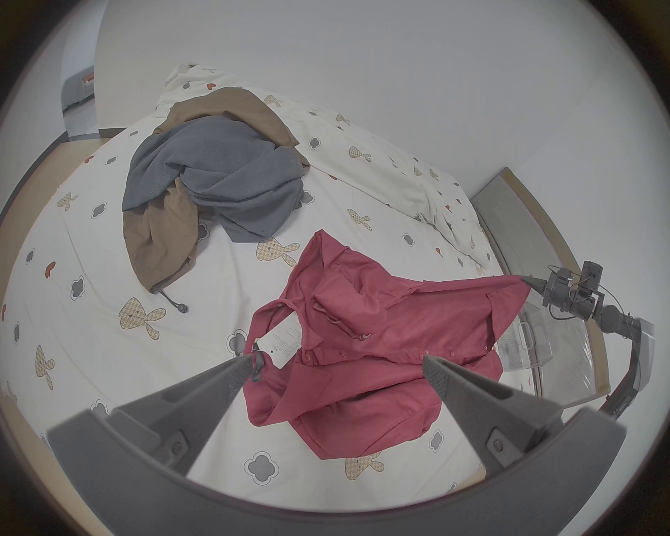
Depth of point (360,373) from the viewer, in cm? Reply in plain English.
Seen from the camera, point (360,373) lies at a depth of 25.5 centimetres.
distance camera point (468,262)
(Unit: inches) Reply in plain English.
Point (468,262) has a depth from the camera of 25.6 inches.
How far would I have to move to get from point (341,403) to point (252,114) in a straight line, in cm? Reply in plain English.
Going straight from point (341,403) to point (252,114) covers 53.6 centimetres.
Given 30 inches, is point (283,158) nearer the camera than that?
yes
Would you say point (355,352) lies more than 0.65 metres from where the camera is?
no
